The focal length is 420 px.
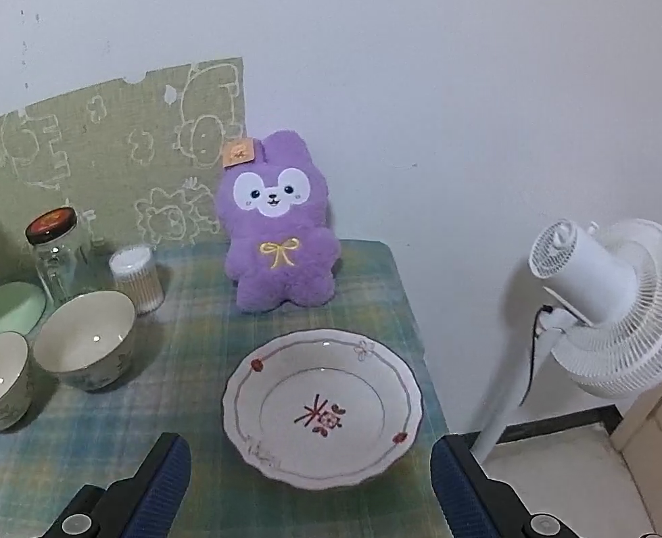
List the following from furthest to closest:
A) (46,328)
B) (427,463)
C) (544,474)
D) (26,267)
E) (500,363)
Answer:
(544,474)
(500,363)
(26,267)
(46,328)
(427,463)

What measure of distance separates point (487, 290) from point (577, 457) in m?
0.771

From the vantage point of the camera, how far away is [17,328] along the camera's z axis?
45.7cm

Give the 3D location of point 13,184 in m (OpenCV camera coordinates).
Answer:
(-0.478, -0.151, 0.495)

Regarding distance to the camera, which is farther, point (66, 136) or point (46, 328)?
point (66, 136)

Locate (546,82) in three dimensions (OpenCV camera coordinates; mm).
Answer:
(314, -286, 513)

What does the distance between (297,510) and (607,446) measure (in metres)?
1.245

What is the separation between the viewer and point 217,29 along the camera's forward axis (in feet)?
1.445

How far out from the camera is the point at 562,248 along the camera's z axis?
494 millimetres

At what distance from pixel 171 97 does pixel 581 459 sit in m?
1.370

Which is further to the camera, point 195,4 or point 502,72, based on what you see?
point 502,72

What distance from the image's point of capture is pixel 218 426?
35.9 cm

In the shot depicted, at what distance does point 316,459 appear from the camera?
0.326 meters

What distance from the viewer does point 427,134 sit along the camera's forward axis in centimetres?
55.3

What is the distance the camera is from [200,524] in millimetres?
277

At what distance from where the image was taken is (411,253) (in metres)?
0.663

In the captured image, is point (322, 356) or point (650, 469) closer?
point (322, 356)

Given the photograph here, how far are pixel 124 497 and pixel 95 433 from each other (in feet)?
1.143

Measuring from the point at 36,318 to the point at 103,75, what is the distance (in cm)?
35.0

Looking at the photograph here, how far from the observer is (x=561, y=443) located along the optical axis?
3.522 ft

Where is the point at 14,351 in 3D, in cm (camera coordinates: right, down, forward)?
(-35.1, 7.8, 35.9)

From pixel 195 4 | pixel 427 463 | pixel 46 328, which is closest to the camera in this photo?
pixel 427 463

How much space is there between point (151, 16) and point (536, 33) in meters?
0.504
